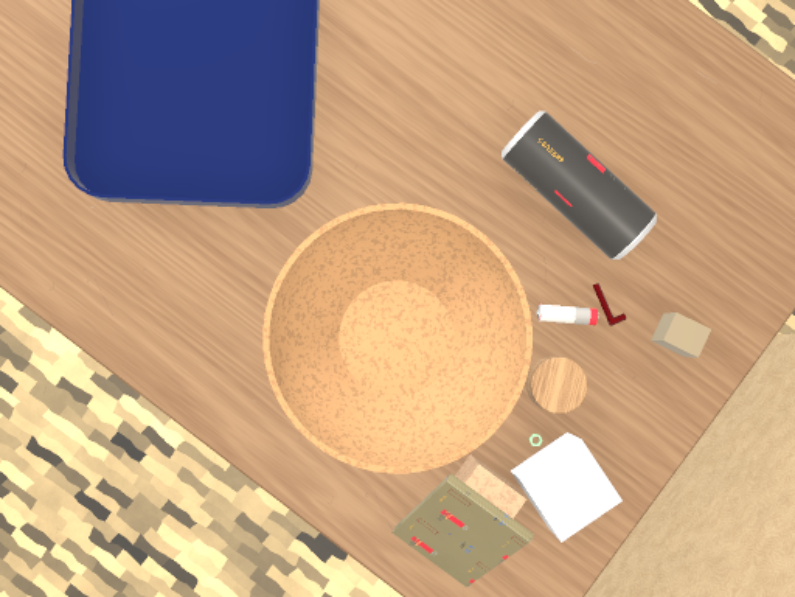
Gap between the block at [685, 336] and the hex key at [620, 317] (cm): 2.7
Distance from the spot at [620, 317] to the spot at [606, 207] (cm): 10.3
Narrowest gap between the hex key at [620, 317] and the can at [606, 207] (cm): 2.5
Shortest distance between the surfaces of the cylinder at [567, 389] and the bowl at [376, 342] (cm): 2.7
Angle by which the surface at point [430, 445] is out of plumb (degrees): 33
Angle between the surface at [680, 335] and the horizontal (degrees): 0
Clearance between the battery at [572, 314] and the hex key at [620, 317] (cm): 0.6
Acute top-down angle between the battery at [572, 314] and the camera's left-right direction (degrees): 5
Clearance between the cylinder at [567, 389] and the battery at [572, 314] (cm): 2.9
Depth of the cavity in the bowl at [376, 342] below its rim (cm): 6.8
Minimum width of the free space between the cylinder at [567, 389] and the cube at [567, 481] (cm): 2.0
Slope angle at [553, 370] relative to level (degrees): 0
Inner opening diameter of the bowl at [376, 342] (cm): 20.2
